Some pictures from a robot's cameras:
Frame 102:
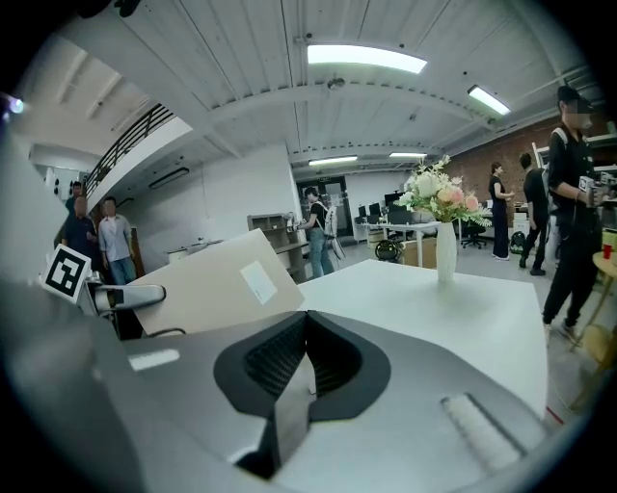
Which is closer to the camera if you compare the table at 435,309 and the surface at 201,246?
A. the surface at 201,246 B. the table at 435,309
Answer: B. the table at 435,309
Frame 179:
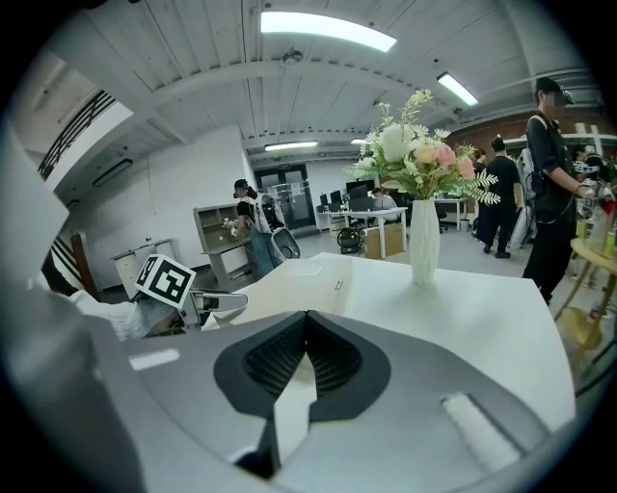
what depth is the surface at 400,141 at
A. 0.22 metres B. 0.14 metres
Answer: A. 0.22 metres
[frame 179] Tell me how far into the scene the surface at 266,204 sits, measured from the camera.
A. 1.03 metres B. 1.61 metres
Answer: B. 1.61 metres
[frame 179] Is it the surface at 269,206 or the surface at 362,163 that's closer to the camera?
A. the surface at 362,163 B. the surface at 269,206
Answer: A. the surface at 362,163
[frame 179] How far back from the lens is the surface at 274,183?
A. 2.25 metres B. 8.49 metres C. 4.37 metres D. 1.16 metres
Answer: C. 4.37 metres
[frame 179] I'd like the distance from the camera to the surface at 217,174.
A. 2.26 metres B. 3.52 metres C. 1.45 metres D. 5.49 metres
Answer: A. 2.26 metres
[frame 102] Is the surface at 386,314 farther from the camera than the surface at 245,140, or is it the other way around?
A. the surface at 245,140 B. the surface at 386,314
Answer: A. the surface at 245,140
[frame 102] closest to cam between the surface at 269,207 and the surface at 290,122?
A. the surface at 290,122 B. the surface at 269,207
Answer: A. the surface at 290,122
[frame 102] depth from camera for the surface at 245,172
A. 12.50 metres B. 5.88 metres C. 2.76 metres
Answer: C. 2.76 metres
